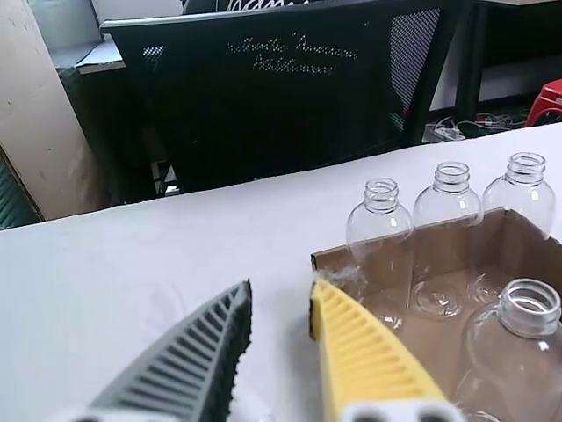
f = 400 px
What's the distance from my viewpoint to the point at x=258, y=26? A rough figure will do.

Looks like 18 in.

What's the distance from my viewpoint to the point at x=205, y=233? A rough figure will do.

Looks like 16 in.

What's the distance from my viewpoint to the point at x=514, y=92? A rough figure will do.

Looks like 87 in.

What's the distance from my viewpoint to the dark chair at pixel x=290, y=79? A rough figure will do.

Looks like 21 in.

